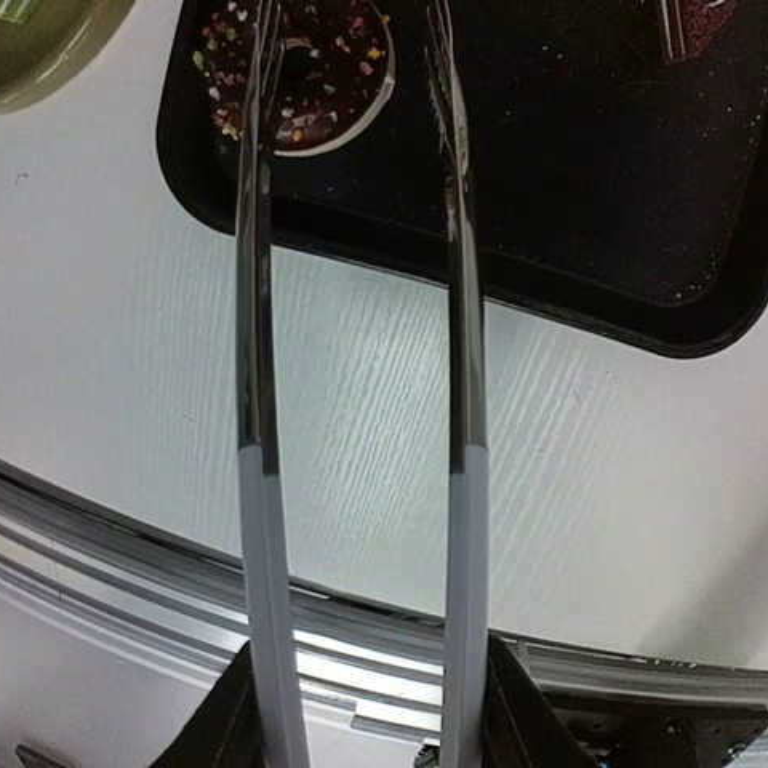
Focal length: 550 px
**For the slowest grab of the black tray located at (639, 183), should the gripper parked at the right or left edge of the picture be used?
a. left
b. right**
a

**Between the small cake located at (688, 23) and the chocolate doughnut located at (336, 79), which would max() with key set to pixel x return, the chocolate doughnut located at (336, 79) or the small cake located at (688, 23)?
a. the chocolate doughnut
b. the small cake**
b

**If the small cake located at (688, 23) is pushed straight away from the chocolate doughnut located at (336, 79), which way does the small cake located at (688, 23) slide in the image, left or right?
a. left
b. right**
b

